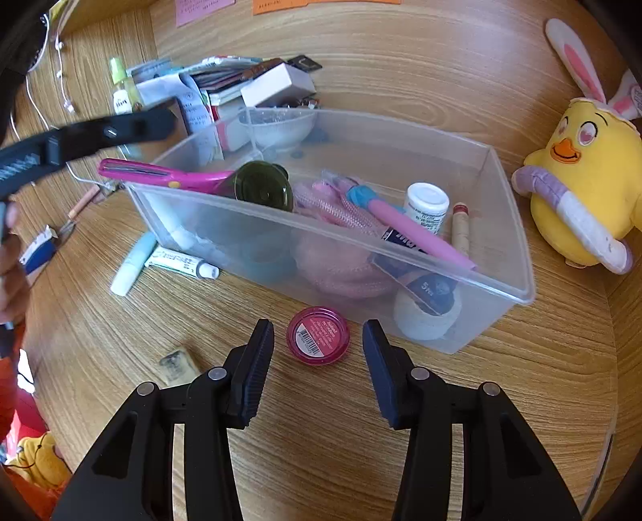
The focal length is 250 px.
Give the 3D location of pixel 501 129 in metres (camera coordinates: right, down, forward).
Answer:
(0.233, -0.172, 0.211)

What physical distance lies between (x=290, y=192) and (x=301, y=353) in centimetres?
9.1

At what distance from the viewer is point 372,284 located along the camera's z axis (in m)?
0.110

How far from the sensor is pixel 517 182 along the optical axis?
18.1 centimetres

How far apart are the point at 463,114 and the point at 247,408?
350 mm

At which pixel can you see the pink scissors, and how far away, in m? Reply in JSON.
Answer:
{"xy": [161, 176], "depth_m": 0.143}

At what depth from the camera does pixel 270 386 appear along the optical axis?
127 millimetres

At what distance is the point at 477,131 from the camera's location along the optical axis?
0.232 m

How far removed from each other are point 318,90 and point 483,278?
33.3cm

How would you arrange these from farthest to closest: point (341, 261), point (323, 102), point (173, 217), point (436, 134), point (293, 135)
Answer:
point (323, 102)
point (293, 135)
point (436, 134)
point (173, 217)
point (341, 261)

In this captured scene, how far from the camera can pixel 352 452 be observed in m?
0.100

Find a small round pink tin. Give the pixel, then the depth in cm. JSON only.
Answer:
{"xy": [318, 335], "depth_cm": 13.3}

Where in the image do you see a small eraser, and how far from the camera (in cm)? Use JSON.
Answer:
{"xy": [179, 361], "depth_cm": 12.5}

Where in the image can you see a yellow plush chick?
(586, 188)

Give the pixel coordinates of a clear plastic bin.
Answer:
(510, 225)

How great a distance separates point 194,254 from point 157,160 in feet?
0.288

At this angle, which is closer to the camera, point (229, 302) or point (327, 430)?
point (327, 430)

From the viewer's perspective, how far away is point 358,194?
146mm

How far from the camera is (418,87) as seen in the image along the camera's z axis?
22.9 centimetres

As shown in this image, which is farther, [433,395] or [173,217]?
[173,217]

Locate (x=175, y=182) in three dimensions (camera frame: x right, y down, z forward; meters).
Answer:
(-0.100, -0.059, 0.150)

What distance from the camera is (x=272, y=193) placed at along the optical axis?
0.135 m
